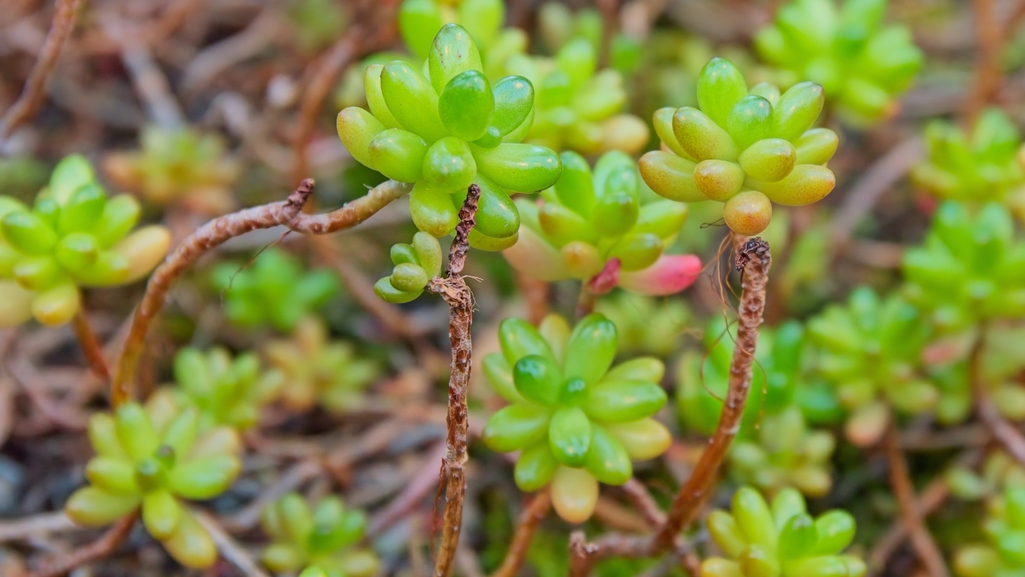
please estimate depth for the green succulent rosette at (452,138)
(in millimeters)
Depth: 206 mm.
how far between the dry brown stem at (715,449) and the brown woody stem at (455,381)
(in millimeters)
About 55 mm apart.
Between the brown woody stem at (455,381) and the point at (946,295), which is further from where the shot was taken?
The point at (946,295) is the more distant one.
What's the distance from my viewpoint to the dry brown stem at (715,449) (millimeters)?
Roughly 228 mm from the viewpoint.
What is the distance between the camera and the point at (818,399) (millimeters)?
Somewhere near 295 mm.
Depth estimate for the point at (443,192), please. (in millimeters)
Estimated at 206 mm.
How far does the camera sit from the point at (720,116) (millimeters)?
Somewhere near 215 mm.
